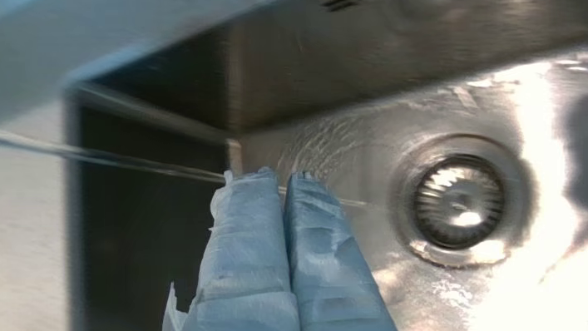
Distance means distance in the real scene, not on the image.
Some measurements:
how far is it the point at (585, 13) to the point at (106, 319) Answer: 45.1 centimeters
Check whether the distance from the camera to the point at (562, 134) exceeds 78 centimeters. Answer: no
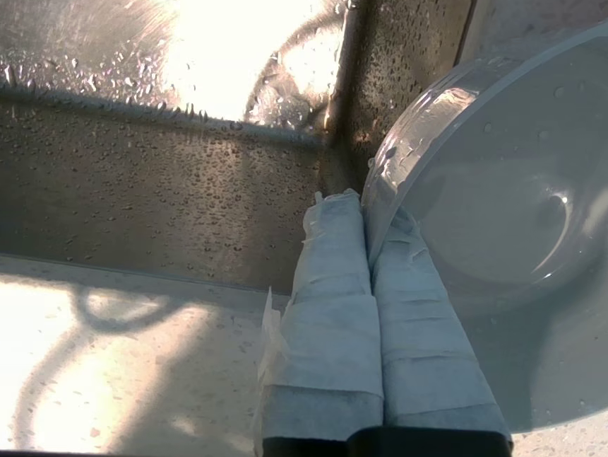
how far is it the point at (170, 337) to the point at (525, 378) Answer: 14.6 centimeters
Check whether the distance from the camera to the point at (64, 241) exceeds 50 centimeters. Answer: no
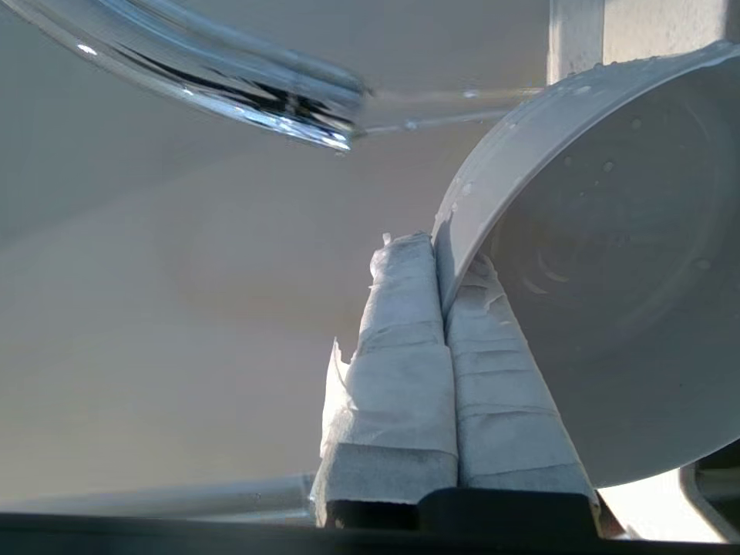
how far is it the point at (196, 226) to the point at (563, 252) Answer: 41.3 centimeters
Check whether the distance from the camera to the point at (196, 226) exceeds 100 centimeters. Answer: no
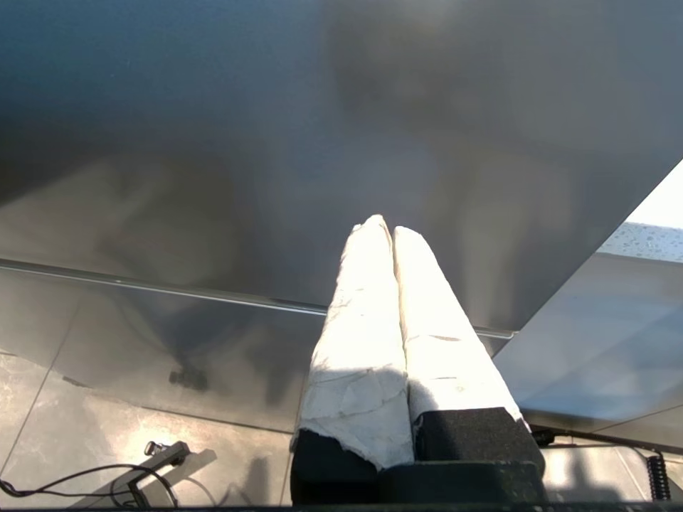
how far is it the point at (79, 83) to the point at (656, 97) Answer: 23.1 centimeters
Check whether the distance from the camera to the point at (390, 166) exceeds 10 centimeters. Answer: yes
